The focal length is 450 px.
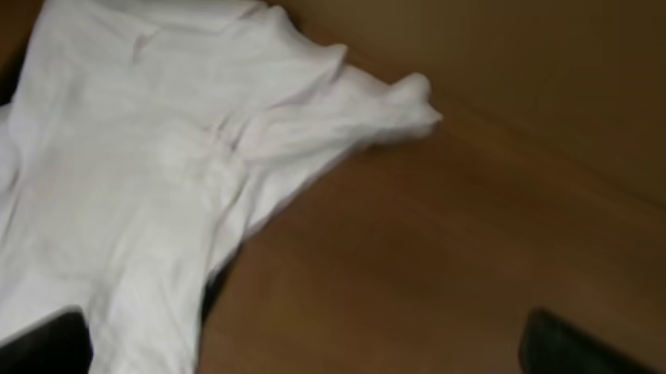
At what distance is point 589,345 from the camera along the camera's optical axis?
0.078 metres

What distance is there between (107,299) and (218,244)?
89 millimetres

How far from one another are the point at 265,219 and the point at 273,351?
110mm

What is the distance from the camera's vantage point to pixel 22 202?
318 millimetres

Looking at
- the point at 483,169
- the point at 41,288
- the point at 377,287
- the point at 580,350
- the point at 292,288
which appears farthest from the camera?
the point at 483,169

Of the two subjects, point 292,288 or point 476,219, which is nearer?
point 292,288

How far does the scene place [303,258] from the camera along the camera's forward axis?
0.395 metres

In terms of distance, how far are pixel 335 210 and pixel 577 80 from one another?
280 mm

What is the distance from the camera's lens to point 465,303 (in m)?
0.431

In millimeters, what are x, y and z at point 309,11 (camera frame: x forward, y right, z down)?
(491, -27, -196)

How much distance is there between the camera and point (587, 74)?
1.474ft

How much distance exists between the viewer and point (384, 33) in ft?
1.594

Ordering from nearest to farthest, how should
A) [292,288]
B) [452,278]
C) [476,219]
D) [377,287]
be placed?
1. [292,288]
2. [377,287]
3. [452,278]
4. [476,219]

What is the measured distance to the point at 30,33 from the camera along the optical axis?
1.263 feet

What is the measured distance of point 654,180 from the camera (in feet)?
1.793

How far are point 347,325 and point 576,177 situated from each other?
0.352m

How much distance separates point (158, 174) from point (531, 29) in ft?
1.199

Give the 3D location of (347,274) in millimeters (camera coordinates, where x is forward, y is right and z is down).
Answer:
(403, 12, 78)

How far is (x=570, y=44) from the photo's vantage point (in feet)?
1.401

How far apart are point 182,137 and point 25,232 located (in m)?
0.138

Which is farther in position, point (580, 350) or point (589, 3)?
point (589, 3)

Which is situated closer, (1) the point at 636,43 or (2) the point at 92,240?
(2) the point at 92,240

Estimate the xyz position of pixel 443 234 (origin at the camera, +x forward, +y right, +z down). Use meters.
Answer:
(0.454, 0.110, 0.048)
